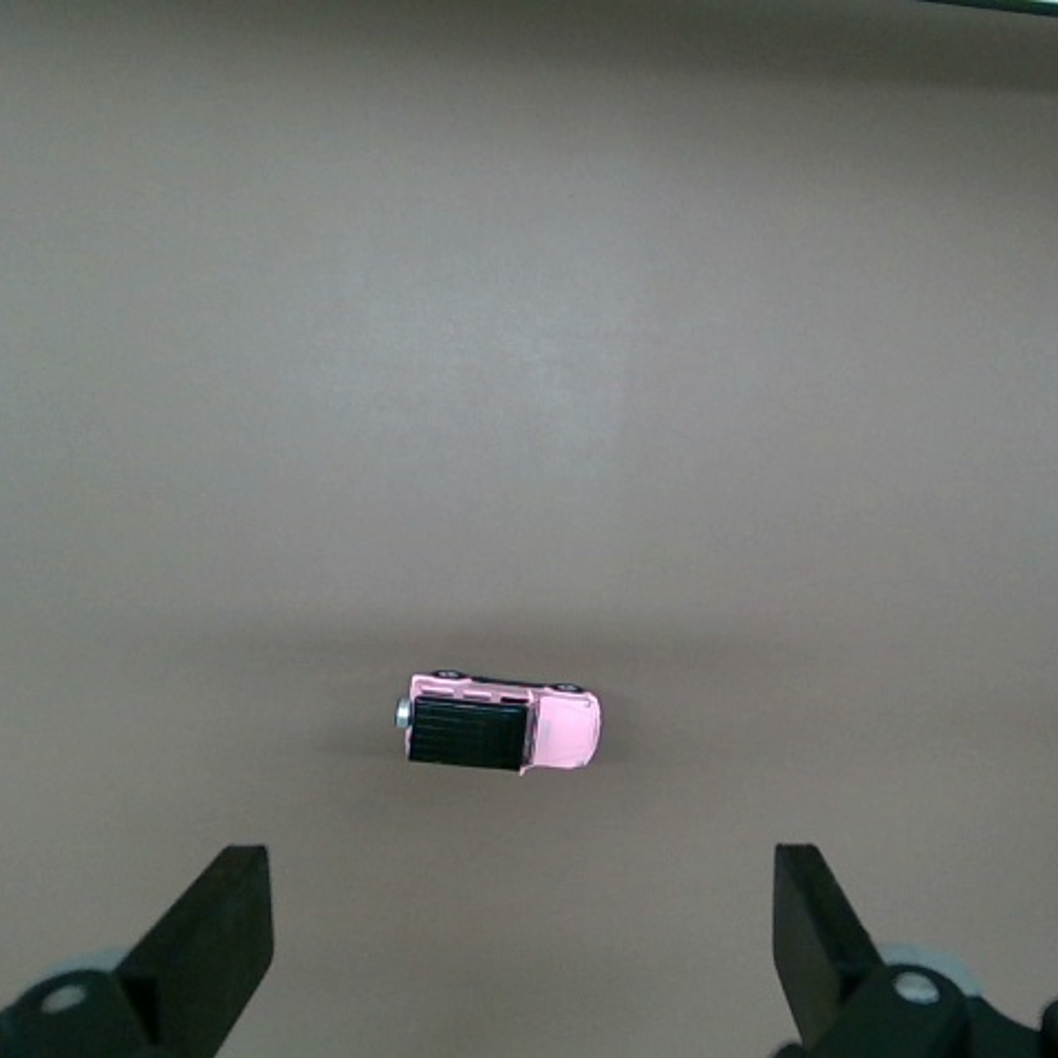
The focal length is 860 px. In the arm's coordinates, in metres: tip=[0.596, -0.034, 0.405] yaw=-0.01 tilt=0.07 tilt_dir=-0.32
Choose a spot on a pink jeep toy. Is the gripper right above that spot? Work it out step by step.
Pink jeep toy: pixel (474, 721)
Going straight down, the gripper lands at: (519, 563)
Error right in the image ~ -0.030 m
Error up in the image ~ -0.089 m
Image right, in the arm's axes = (cos(yaw), sin(yaw)) = (cos(-0.01), sin(-0.01)) = (1.000, -0.010)
Image up, in the arm's axes = (-sin(yaw), cos(yaw)) = (0.010, 1.000)
Move = error right * image right + error up * image up = -0.030 * (1.000, -0.010) + (-0.089) * (0.010, 1.000) = (-0.031, -0.089) m
Target = tip + move = (0.596, -0.034) + (-0.031, -0.089) = (0.565, -0.123) m
Distance to move = sqrt((-0.031)**2 + (-0.089)**2) = 0.094 m
Lined up (within 0.02 m)? 0.094 >= 0.02, so no
